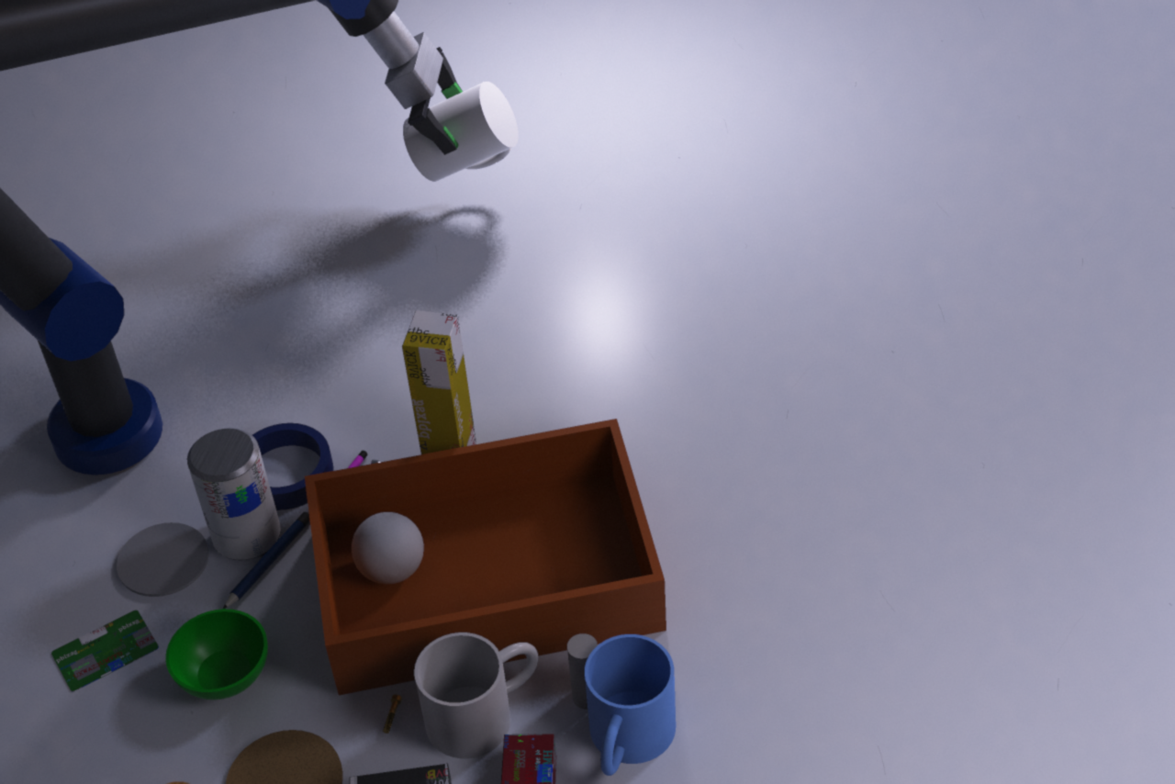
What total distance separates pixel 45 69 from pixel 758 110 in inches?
35.97

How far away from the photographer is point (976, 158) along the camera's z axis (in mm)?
2062

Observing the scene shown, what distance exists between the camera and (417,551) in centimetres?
164.1

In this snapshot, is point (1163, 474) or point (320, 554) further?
point (1163, 474)

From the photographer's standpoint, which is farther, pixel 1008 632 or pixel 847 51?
pixel 847 51

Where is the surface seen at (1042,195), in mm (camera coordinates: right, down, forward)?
(513, -222, 2011)

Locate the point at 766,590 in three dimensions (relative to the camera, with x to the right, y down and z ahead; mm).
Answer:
(165, 183, 1645)

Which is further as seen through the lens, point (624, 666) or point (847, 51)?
point (847, 51)

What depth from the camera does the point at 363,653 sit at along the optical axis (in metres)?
1.554

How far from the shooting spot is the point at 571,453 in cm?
171.3

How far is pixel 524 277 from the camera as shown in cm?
196.1

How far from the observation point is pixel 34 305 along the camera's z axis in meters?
1.638

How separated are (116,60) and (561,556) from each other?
1.022 metres

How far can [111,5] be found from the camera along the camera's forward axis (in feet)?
5.171

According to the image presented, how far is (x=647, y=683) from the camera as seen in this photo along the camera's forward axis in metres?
1.558

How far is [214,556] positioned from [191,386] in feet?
0.777

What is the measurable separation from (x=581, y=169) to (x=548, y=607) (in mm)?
692
